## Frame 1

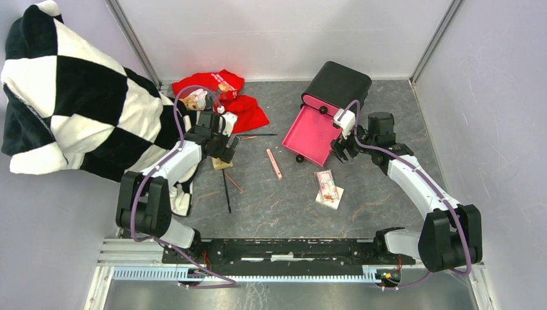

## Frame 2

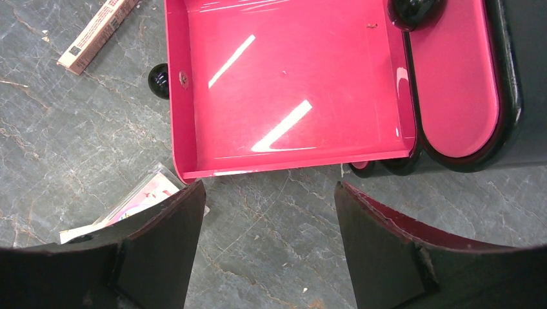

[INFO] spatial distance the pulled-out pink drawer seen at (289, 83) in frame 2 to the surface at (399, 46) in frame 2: 9.0 cm.
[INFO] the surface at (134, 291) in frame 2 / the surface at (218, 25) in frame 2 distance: 24.0 cm.
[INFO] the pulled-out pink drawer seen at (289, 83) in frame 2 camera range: 24.5 cm.
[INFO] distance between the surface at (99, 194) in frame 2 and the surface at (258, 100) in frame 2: 17.2 cm.
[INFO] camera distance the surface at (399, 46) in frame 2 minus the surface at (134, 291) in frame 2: 13.8 cm.
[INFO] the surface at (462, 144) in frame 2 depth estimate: 14.9 cm.
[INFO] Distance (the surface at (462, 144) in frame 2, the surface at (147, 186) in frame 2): 22.9 cm.
